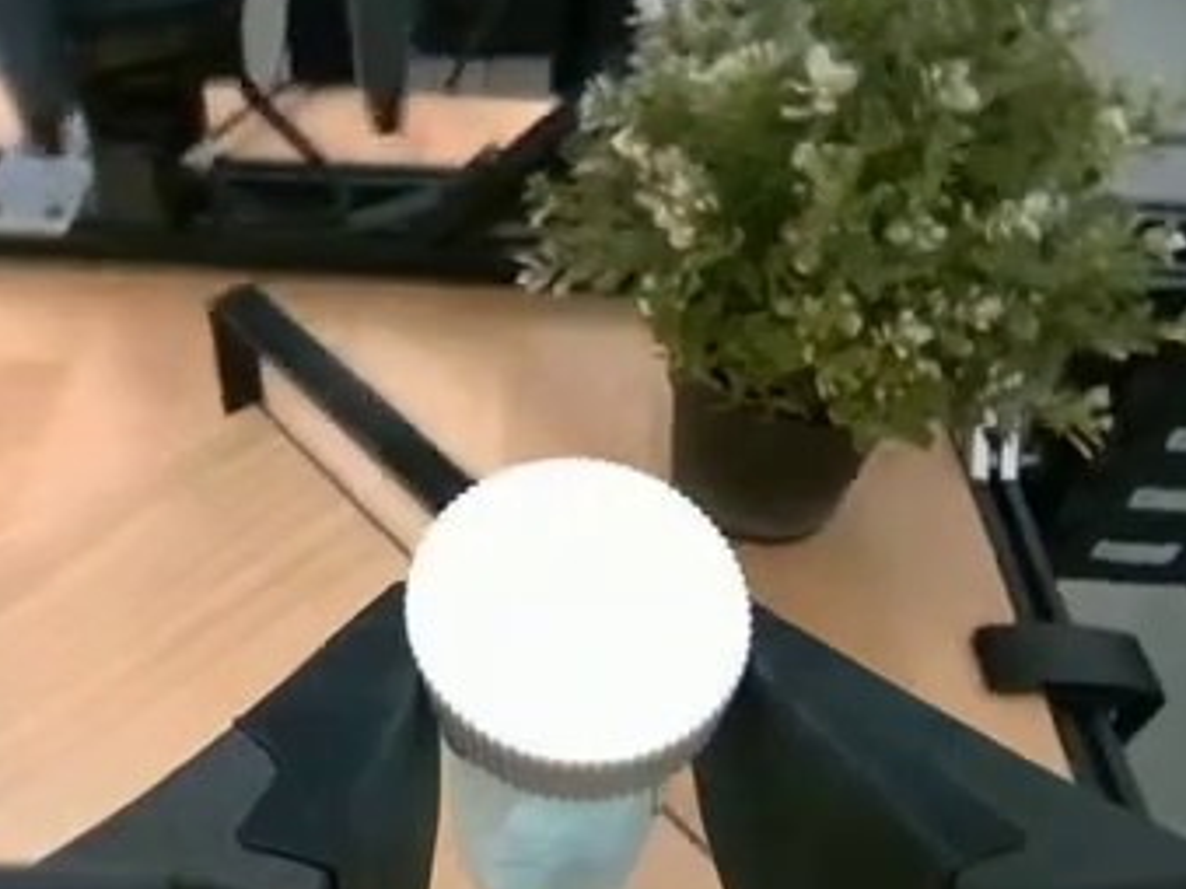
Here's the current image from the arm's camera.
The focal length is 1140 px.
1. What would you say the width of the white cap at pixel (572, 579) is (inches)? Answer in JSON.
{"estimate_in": 1.1}
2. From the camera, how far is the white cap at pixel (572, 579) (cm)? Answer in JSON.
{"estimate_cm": 9.5}
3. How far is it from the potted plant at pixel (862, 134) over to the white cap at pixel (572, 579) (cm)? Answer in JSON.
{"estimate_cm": 23.3}
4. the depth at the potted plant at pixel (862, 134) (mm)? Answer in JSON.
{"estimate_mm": 288}
